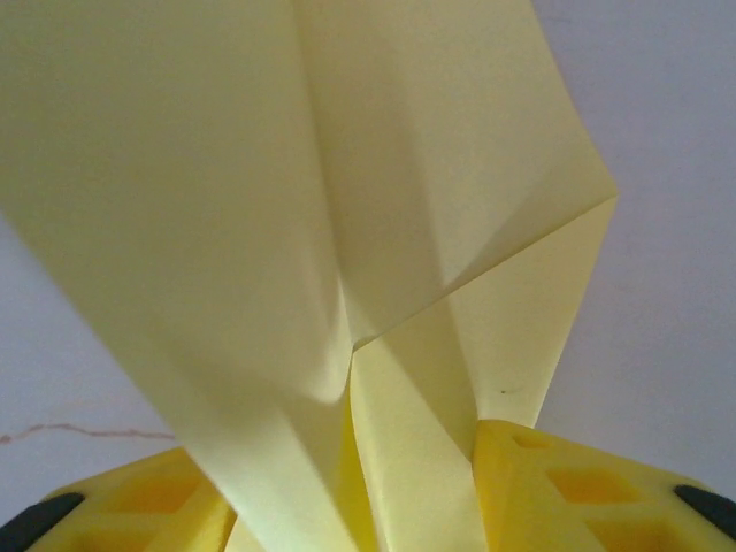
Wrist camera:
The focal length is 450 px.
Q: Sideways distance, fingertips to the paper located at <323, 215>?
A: Left 0.4 in.
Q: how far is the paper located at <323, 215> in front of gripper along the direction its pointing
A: 0.4 in.
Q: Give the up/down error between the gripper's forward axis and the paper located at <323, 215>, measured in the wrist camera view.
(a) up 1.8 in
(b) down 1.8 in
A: a
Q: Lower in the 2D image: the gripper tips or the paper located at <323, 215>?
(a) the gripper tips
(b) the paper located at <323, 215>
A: a
